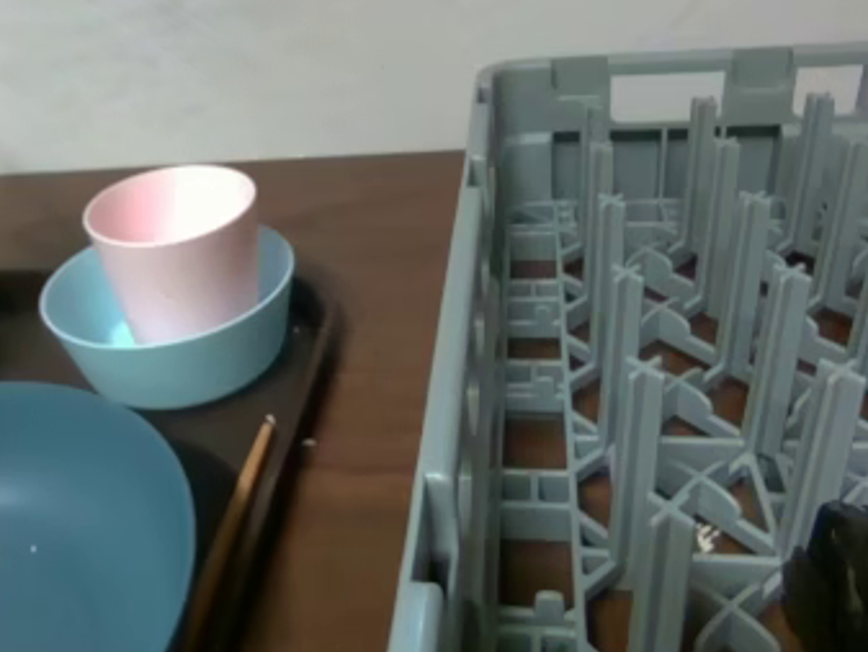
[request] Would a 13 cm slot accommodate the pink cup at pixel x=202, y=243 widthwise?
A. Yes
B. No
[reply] A.
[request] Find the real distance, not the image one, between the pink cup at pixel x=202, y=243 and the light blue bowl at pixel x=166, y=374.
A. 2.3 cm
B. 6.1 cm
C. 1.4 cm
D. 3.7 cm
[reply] B.
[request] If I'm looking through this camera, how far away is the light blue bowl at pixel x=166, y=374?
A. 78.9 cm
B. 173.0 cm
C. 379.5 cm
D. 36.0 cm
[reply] D.
